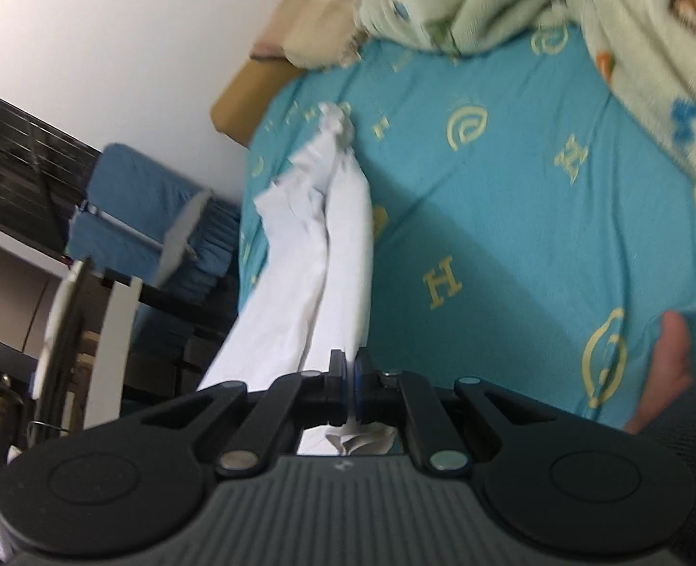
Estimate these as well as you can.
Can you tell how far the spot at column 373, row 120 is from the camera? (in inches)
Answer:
It's roughly 25.1in from the lens.
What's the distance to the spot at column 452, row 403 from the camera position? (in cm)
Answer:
It's roughly 8.6cm from the lens.
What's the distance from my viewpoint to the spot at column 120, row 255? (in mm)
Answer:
Around 1611mm.
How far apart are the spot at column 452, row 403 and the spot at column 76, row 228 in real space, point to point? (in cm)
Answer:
Around 204.1cm.
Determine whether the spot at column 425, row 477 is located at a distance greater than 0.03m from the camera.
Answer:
yes
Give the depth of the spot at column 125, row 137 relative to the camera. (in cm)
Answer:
About 127.5cm.
